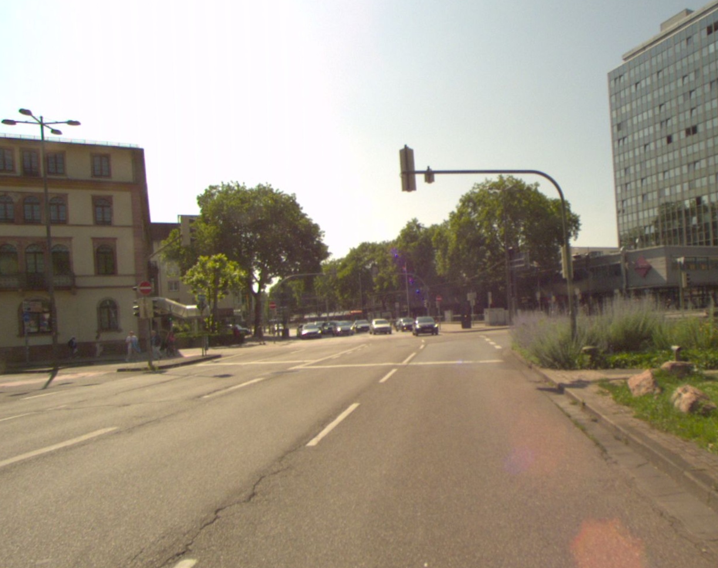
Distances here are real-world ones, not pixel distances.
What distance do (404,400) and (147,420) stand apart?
458 centimetres

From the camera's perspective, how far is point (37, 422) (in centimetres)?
1126

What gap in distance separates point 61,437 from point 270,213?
57.7 meters

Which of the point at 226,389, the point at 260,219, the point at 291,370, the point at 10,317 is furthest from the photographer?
the point at 260,219

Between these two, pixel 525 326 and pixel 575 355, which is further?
pixel 525 326

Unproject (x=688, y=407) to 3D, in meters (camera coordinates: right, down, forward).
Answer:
(3.93, 1.46, 5.76)

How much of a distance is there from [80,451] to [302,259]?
65.2m

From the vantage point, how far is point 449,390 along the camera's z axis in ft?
35.7

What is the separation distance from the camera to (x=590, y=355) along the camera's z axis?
11.2 meters

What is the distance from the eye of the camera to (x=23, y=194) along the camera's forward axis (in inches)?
1668

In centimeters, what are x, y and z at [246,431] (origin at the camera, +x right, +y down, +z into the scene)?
(-160, 222, 820)

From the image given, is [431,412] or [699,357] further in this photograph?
[699,357]

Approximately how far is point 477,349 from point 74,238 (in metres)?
33.5

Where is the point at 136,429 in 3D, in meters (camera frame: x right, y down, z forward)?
(-3.52, 2.39, 9.20)

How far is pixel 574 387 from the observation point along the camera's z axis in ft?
31.5

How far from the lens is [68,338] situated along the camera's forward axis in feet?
138

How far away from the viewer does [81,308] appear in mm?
42786

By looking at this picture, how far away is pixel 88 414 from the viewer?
1168cm

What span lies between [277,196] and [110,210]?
21.8m

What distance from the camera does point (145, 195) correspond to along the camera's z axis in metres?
47.8

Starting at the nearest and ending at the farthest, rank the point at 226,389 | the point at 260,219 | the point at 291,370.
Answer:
the point at 226,389 → the point at 291,370 → the point at 260,219

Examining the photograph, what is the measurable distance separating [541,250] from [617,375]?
6643cm
